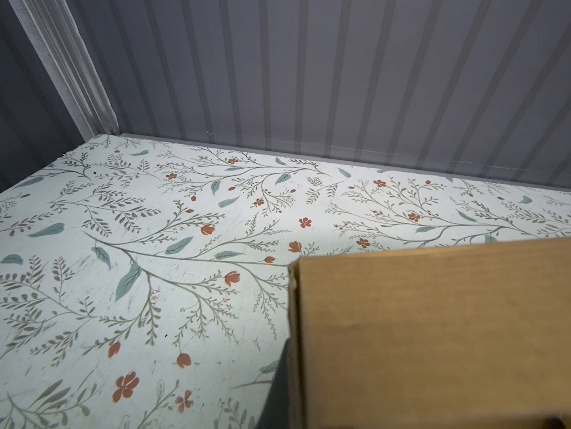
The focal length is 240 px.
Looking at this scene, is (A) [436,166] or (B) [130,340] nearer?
(B) [130,340]

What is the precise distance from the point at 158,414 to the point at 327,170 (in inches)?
12.94

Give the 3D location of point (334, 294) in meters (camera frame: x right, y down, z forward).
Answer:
(0.014, 0.021, 0.067)

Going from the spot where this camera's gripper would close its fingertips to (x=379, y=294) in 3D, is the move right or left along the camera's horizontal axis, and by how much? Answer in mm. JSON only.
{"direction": "right", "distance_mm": 21}

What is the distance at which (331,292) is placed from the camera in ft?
0.22

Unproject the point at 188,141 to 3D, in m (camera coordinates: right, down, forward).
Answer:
(-0.186, -0.132, 0.483)

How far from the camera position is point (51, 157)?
428 millimetres

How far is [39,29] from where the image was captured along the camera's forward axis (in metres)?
0.39

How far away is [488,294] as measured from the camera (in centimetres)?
6.3

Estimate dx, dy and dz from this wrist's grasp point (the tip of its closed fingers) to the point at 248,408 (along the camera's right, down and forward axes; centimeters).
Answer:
(-3.1, 7.6, 7.7)

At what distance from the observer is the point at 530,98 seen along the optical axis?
0.33 m

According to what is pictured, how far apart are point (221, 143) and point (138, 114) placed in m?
0.16

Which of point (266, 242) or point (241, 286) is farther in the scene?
point (266, 242)

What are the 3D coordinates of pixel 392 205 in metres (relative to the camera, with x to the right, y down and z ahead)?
(0.151, -0.012, 0.326)

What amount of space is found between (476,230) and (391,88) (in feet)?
0.74

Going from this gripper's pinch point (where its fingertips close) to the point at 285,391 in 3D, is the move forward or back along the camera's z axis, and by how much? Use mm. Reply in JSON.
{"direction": "back", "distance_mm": 27}

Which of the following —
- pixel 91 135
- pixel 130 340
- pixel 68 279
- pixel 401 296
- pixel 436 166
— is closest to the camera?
pixel 401 296

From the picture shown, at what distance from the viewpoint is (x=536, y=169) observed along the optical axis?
38.5cm

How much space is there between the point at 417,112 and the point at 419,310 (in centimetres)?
39.9

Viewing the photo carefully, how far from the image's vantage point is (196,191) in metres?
0.34

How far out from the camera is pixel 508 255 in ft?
0.23

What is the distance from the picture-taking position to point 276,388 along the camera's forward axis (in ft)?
0.23

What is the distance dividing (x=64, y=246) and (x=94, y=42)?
0.33 m

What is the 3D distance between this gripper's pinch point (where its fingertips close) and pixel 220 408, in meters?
0.12

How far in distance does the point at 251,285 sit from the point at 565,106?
500 mm

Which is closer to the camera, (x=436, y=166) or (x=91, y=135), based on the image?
(x=436, y=166)

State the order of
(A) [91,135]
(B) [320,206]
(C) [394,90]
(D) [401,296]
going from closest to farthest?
(D) [401,296] → (B) [320,206] → (C) [394,90] → (A) [91,135]
